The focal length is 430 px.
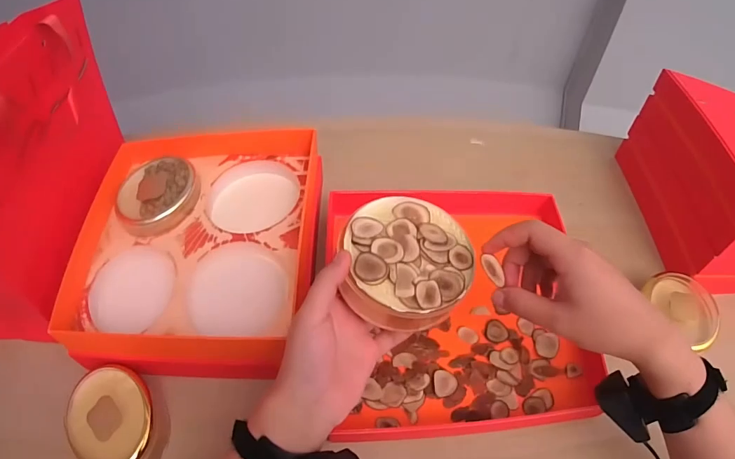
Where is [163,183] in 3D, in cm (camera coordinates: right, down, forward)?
(-25.9, -6.3, 50.0)

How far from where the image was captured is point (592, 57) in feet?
3.507

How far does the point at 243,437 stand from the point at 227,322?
0.146 meters

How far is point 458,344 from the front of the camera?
0.446 m

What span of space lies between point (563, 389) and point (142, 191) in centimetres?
55.4

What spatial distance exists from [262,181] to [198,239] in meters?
0.112

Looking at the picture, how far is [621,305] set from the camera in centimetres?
25.6

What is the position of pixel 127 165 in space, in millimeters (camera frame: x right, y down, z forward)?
(-328, -94, 519)

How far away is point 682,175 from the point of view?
0.476 m

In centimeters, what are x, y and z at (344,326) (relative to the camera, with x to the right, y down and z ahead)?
(-2.0, 8.0, 35.2)

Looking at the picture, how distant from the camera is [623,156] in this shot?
2.066 ft

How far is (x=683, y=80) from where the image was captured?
0.487 meters

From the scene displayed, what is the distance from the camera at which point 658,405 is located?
25.0 centimetres

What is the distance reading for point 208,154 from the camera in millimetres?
553

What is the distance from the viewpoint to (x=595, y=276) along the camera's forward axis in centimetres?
26.7

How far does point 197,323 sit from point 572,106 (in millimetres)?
1224
